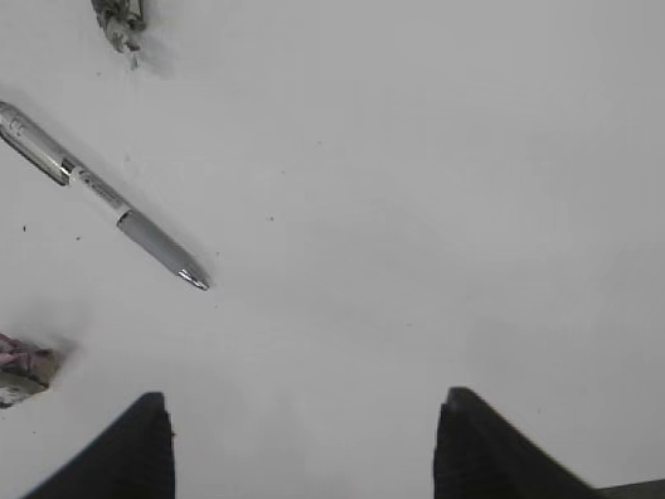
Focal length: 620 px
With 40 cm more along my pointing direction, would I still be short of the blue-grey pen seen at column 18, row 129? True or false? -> False.
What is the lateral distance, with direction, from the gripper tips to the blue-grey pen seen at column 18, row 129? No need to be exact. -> 14 cm to the left.
